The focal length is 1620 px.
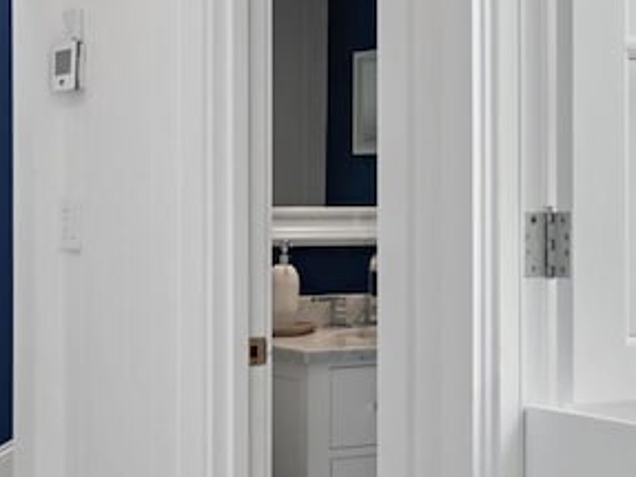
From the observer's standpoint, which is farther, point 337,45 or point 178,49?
point 337,45

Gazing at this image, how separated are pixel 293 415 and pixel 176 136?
1.10 meters

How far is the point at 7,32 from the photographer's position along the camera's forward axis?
18.7 ft

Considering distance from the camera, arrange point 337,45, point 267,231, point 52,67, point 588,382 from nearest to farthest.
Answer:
point 588,382, point 267,231, point 52,67, point 337,45

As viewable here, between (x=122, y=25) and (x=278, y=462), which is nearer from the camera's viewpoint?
(x=122, y=25)

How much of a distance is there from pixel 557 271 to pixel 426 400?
295mm

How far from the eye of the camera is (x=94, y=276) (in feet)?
12.4

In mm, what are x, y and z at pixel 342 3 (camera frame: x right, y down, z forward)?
(73, -702, 4815)

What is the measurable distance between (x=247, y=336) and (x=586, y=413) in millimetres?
1091

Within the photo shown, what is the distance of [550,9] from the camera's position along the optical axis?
7.65ft

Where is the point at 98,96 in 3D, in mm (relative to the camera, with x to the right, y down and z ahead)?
(-504, -327, 3740)

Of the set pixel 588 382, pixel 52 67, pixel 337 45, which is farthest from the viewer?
pixel 337 45

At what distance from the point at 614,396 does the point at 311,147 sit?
8.55ft

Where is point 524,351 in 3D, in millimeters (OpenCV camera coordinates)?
(298, 164, 2331)

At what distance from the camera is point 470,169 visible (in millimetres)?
2330

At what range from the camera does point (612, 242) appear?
233 cm

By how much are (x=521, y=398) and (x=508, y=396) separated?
23mm

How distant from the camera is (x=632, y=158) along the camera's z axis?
2360 millimetres

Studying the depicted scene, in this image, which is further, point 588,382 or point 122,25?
point 122,25

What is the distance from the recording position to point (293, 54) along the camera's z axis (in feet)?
15.8

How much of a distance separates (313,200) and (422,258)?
2.40 meters

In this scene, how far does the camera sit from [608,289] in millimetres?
2328

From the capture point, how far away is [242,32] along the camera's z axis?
322 centimetres
